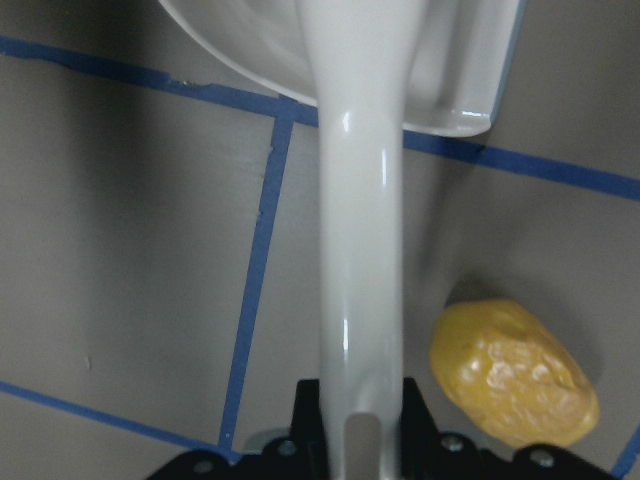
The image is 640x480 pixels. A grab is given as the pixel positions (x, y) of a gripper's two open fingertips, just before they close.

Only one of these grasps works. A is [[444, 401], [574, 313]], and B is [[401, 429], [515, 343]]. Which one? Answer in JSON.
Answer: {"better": "A", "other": "finger_hits_object"}

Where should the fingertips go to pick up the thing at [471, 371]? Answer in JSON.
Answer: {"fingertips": [[444, 402], [578, 315]]}

